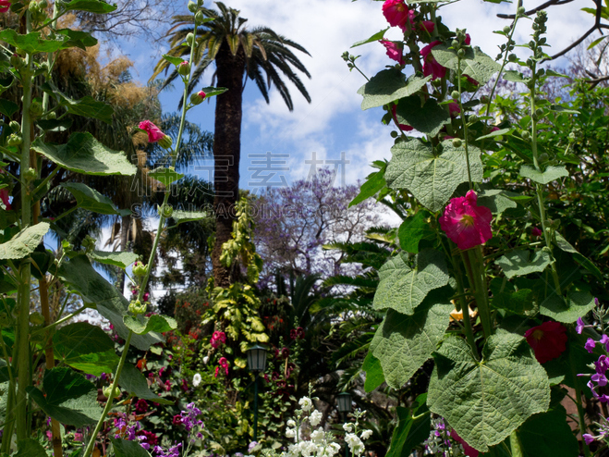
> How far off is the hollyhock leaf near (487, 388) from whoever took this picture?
Looks like 105.2 cm.
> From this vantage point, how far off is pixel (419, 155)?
I'd estimate 114.1 cm.
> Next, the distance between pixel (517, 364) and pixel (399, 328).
About 18.0 cm.
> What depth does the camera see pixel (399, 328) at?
111.3 cm or so.
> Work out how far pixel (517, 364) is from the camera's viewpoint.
Around 105.5 cm.
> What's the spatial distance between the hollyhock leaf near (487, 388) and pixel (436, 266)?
About 19.7 cm.
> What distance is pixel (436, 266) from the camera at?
The camera is 111.3 cm from pixel (436, 266).
